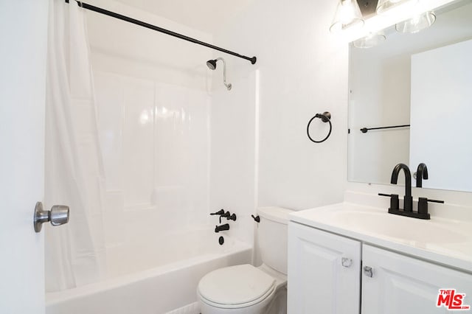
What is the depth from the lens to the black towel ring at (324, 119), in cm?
137.9
